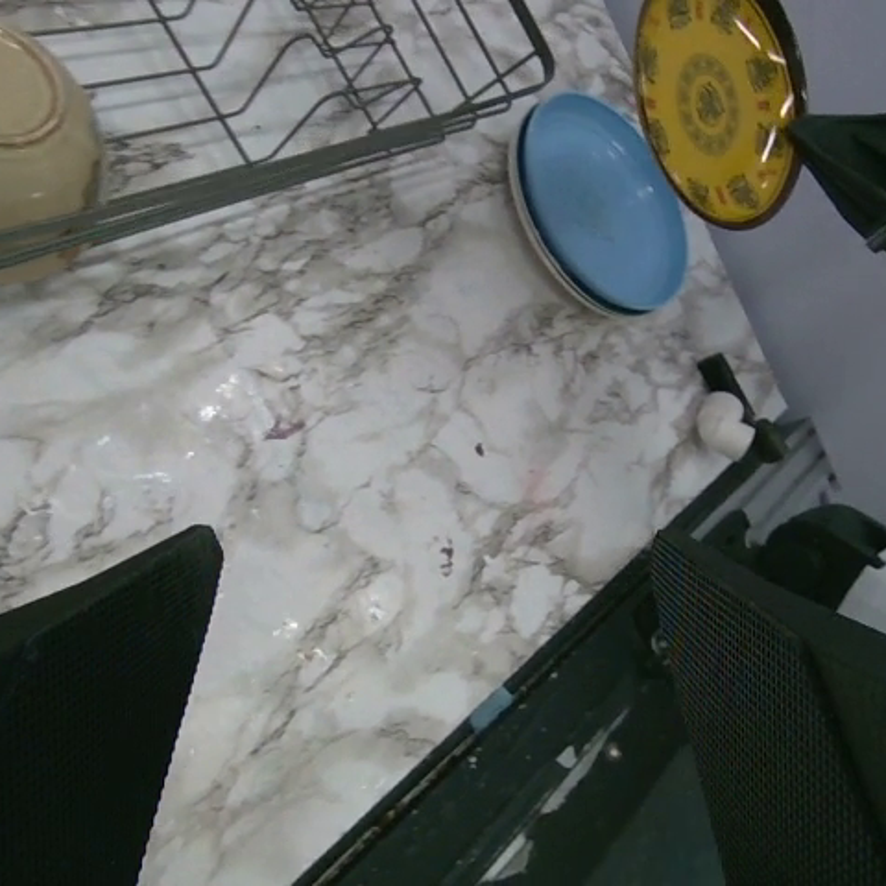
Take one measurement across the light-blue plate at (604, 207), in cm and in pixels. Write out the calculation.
Physical size ≈ 19.6 cm
Edge pixels: (544, 102), (658, 307)
Size in pixels = sqrt((658 - 544)^2 + (307 - 102)^2) = 235 px
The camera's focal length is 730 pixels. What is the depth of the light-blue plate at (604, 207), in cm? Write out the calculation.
Distance = focal length * physical size / size in pixels = 730 * 19.6 / 235 = 60.9 cm
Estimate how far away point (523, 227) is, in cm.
59.4
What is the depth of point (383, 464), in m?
0.452
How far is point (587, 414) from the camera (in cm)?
58.9
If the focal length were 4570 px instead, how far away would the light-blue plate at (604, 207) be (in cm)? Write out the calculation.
Distance = focal length * physical size / size in pixels = 4570 * 19.6 / 235 = 381.2 cm
